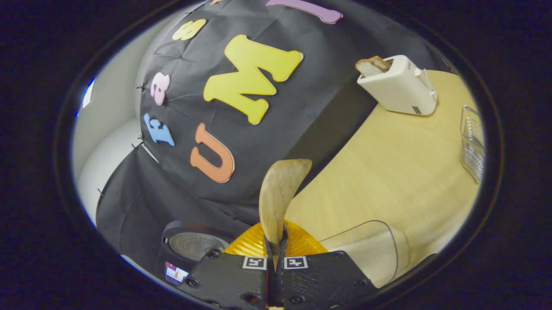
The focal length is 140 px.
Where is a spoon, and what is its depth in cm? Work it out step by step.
Position in the image: (280, 193)
Opposite edges: (260, 190), (290, 202)
Size in pixels = √((290 − 260)² + (202 − 190)²) = 32 px
Physical size ≈ 2.4 cm
Distance from the camera = focal length × physical size ÷ size in pixels = 140 × 2.4 ÷ 32 = 10.5 cm
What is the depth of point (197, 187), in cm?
85.6
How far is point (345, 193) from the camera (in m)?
0.404
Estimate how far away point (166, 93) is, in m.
0.499
